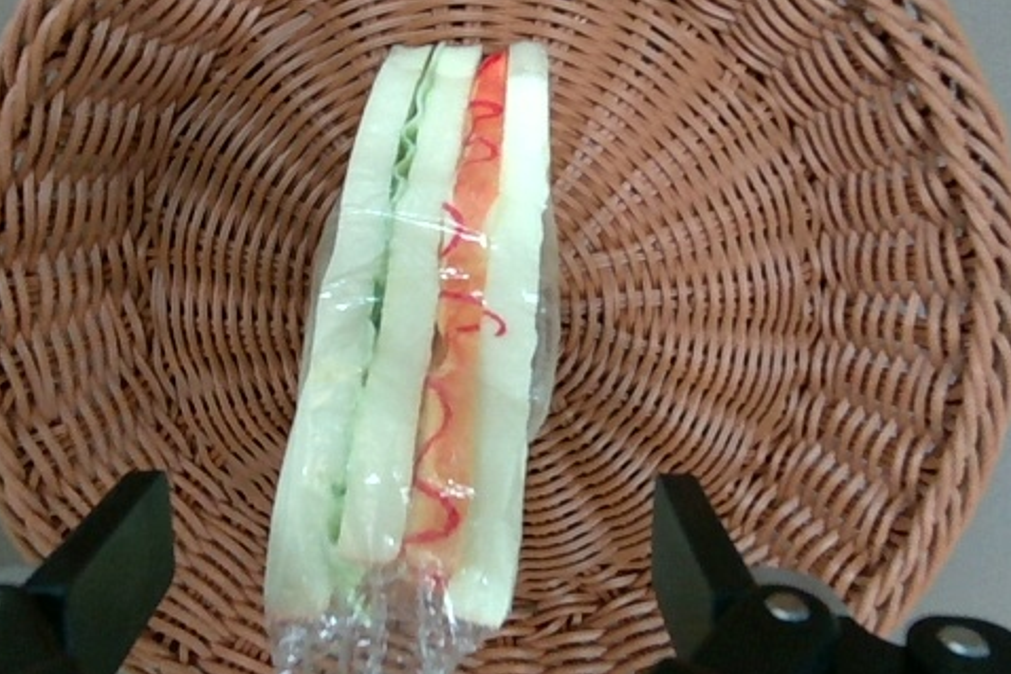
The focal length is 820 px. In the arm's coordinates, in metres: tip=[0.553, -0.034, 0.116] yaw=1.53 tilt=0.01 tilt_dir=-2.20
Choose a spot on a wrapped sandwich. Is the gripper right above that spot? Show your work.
Wrapped sandwich: at (426, 362)
Going straight down, the gripper lands at: (418, 486)
Error right in the picture: about 0.001 m
Error up in the picture: about 0.021 m
Picture right, in the arm's axes = (cos(yaw), sin(yaw)) = (cos(1.53), sin(1.53)) = (0.041, 0.999)
Picture up, in the arm's axes = (-sin(yaw), cos(yaw)) = (-0.999, 0.041)
Move = error right * picture right + error up * picture up = 0.001 * (0.041, 0.999) + 0.021 * (-0.999, 0.041) = (-0.021, 0.002) m
Target = tip + move = (0.553, -0.034) + (-0.021, 0.002) = (0.532, -0.032) m
Length of the move = sqrt((-0.021)^2 + 0.002^2) = 0.021 m
Lined up (within 0.02 m)? 0.021 >= 0.02, so no
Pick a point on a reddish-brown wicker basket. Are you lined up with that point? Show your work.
Reddish-brown wicker basket: at (813, 191)
Going straight down, the gripper lands at: (418, 486)
Error right in the picture: about 0.117 m
Error up in the picture: about 0.046 m
Picture right, in the arm's axes = (cos(yaw), sin(yaw)) = (cos(1.53), sin(1.53)) = (0.041, 0.999)
Picture up, in the arm's axes = (-sin(yaw), cos(yaw)) = (-0.999, 0.041)
Move = error right * picture right + error up * picture up = 0.117 * (0.041, 0.999) + 0.046 * (-0.999, 0.041) = (-0.041, 0.119) m
Target = tip + move = (0.553, -0.034) + (-0.041, 0.119) = (0.512, 0.085) m
Length of the move = sqrt((-0.041)^2 + 0.119^2) = 0.126 m
Lined up (within 0.02 m)? 0.126 >= 0.02, so no
